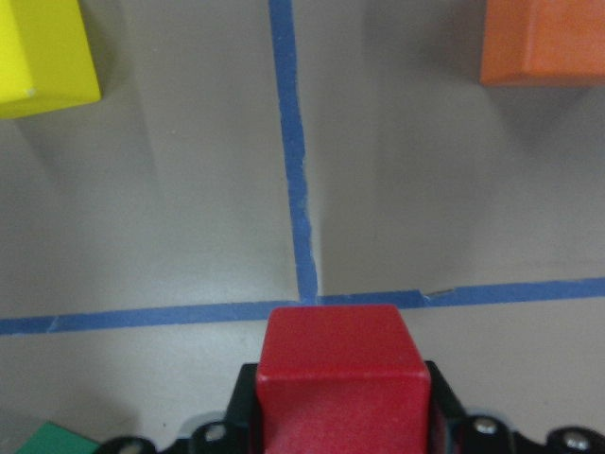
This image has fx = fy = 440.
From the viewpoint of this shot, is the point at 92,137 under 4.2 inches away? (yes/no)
No.
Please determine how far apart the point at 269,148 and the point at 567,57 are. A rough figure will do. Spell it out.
Five inches.
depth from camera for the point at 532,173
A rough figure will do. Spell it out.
Eight inches.
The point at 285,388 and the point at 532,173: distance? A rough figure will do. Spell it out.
Six inches.
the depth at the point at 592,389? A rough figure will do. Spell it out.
Eight inches.
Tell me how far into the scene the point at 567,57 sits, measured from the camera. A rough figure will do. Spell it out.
Five inches.
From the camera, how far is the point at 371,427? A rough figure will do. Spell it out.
Five inches.
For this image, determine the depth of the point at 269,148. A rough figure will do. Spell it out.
Eight inches.
